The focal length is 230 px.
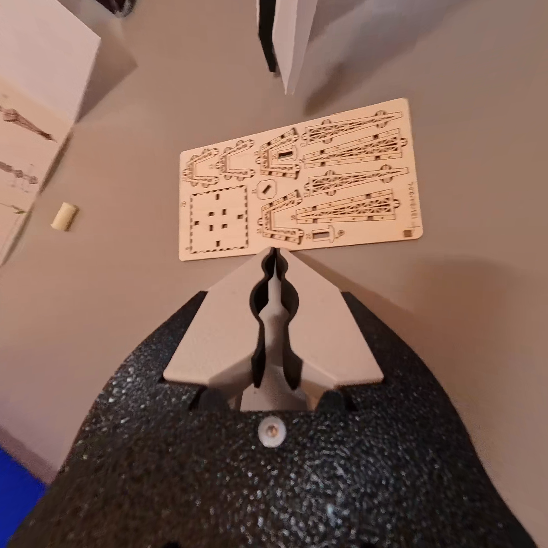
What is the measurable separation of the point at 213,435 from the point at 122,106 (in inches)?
11.22

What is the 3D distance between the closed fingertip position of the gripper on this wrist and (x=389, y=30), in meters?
0.167

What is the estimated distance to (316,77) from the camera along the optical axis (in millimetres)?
165

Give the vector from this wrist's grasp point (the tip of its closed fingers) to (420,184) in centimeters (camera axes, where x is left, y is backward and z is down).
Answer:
(-8.9, 1.3, -4.0)

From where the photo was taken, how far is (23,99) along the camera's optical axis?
20.8cm

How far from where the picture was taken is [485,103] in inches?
5.27

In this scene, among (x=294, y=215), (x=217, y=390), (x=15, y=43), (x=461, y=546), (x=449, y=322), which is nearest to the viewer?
(x=461, y=546)

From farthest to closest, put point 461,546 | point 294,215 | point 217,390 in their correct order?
point 294,215, point 217,390, point 461,546

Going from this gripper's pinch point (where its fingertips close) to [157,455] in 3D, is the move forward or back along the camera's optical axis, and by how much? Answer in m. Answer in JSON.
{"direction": "back", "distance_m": 0.106}

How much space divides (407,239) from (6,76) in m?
0.352

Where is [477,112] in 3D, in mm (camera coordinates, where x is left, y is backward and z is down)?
(-119, -135, -95)

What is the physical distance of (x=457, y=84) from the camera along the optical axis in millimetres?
139

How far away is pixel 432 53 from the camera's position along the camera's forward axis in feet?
0.475

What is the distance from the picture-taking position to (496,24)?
13.7 cm

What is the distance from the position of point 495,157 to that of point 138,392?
0.658ft

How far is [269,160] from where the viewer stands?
0.168 m

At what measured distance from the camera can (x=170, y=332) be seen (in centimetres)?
7.9

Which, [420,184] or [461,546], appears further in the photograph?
[420,184]

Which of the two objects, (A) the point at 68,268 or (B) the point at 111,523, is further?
(A) the point at 68,268

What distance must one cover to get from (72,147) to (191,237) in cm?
17.5

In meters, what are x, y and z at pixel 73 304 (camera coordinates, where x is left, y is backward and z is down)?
(0.181, -0.208, 0.028)

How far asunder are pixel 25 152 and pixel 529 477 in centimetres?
43.1

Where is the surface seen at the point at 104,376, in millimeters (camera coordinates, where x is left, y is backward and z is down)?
(140, -190, 84)

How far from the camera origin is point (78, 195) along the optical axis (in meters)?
0.220

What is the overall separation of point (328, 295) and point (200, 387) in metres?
0.058

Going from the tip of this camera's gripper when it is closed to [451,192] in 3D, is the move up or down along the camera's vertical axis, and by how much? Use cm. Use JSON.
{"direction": "up", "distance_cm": 3.3}

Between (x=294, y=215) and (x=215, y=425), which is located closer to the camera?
(x=215, y=425)
